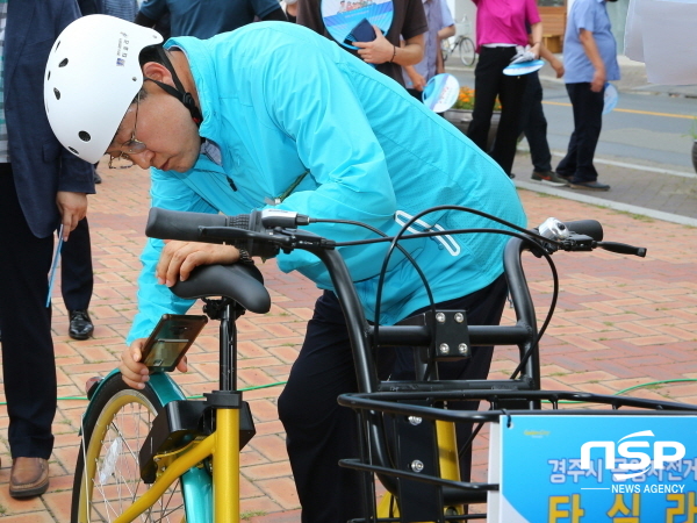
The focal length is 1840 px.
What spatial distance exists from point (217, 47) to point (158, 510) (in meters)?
1.09

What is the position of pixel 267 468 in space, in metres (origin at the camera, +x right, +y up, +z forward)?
(-0.30, -0.78, 6.93)

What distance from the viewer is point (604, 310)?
1068 cm

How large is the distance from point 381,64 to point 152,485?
7.72 metres

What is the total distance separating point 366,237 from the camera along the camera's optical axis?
3.97 metres

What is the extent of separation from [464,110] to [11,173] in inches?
501

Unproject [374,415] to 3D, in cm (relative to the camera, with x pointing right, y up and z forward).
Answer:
(4, -23, 277)

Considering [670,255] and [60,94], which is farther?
[670,255]

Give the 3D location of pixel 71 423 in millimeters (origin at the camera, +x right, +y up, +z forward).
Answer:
(-1147, -671, 7630)

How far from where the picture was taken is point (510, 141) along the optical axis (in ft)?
54.0

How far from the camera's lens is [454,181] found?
435 centimetres

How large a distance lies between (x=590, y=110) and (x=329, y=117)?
13.5 metres

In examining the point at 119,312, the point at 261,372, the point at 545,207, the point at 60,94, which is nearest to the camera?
the point at 60,94

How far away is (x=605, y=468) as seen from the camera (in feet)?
7.97

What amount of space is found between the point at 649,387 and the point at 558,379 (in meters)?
0.45

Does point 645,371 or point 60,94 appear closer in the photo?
point 60,94

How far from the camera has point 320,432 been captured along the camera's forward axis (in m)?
4.64

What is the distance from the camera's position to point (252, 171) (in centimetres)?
431

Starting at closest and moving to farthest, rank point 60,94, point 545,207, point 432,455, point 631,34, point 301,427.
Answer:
point 432,455 < point 60,94 < point 301,427 < point 631,34 < point 545,207

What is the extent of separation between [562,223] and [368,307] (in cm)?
104

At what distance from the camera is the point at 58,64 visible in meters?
3.87

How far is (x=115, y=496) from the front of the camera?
4.93 metres

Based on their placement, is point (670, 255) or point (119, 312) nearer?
point (119, 312)
